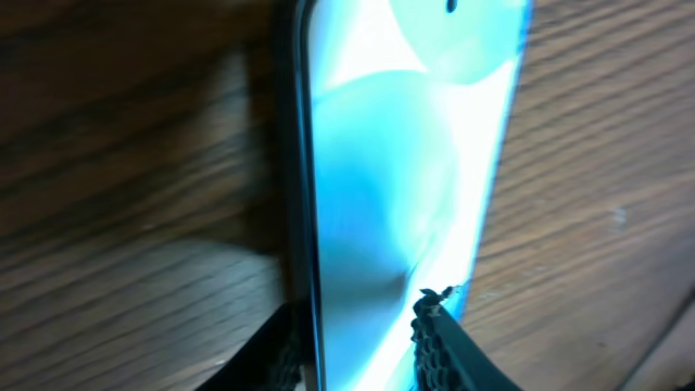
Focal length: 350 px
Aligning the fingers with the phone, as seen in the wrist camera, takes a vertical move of 6 cm up.
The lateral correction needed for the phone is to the right.
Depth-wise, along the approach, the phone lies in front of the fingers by 2 cm.
